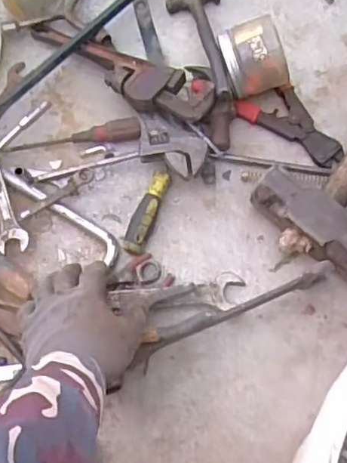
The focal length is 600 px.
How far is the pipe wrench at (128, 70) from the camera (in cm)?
75.3
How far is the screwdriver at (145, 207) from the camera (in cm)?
69.0
